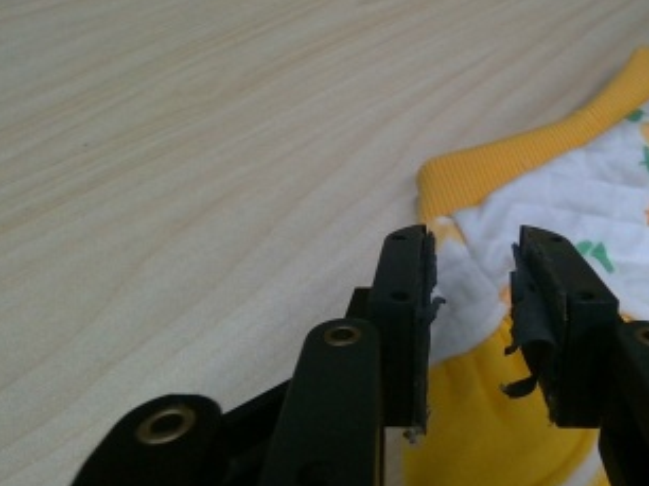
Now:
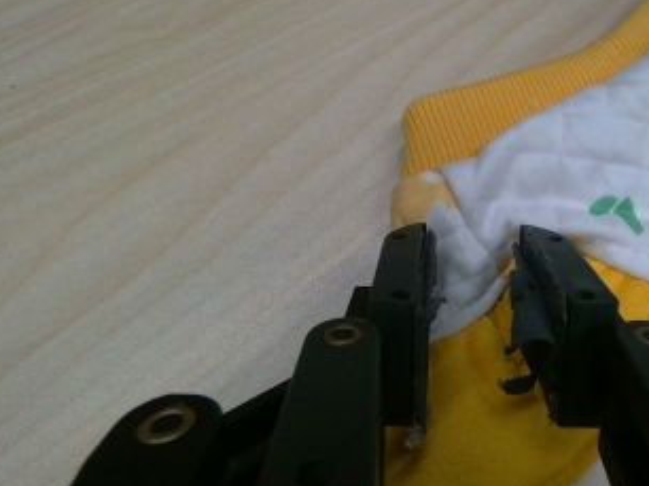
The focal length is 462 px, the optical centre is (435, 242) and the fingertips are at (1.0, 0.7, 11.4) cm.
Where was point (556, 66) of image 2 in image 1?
[544, 132]
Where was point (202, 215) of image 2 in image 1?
[246, 255]
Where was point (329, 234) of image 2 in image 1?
[352, 271]
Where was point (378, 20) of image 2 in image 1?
[390, 88]
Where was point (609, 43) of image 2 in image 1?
[587, 111]
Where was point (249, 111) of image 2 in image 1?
[283, 166]
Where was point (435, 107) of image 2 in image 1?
[446, 164]
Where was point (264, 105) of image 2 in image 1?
[296, 161]
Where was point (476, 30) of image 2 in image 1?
[474, 97]
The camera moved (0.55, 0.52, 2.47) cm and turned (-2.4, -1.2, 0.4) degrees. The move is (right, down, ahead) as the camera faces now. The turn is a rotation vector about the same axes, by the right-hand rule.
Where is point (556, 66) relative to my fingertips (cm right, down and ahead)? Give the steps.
Match in image 1: (544, 132)
Lens distortion: small
Without the rotation = (544, 132) rotated by (2.4, 1.2, -0.4) degrees = (555, 110)
Disparity in y = 110 - 66 = 44 px
Pixels from centre = 110 - 242 = -132 px
Depth = (focal length * move down - pixels from centre * move ahead) / disparity = (462 * 0.52 - (-132) * 2.47) / 44 = (240.24 - (-326.04)) / 44 = 566.28 / 44 = 12.9 cm
Right of the camera = (x - centre x) * depth / focal length = (556 - 435) * 12.9 / 462 = 3.4 cm
Down from the camera = (y - centre y) * depth / focal length = (66 - 242) * 12.9 / 462 = -4.9 cm
From the fingertips = (right, down, depth) - fingertips = (3.4, -4.9, 12.9) - (1.0, 0.7, 11.4) = (2.4, -5.6, 1.5) cm
Between the fingers? no
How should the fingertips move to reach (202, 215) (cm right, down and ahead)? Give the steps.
Match in image 1: (246, 255)
Lens distortion: small
Without the rotation = (246, 255) rotated by (2.4, 1.2, -0.4) degrees = (257, 237)
Disparity in x = 257 - 202 = 55 px
Pixels from centre = 257 - 435 = -178 px
Depth = (focal length * move right - pixels from centre * move ahead) / disparity = (462 * 0.55 - (-178) * 2.47) / 55 = (254.1 - (-439.66)) / 55 = 693.76 / 55 = 12.6 cm
Right of the camera = (x - centre x) * depth / focal length = (202 - 435) * 12.6 / 462 = -6.4 cm
Down from the camera = (y - centre y) * depth / focal length = (215 - 242) * 12.6 / 462 = -0.7 cm
From the fingertips = (right, down, depth) - fingertips = (-6.4, -0.7, 12.6) - (1.0, 0.7, 11.4) = (-7.4, -1.4, 1.2) cm
Between the fingers? no
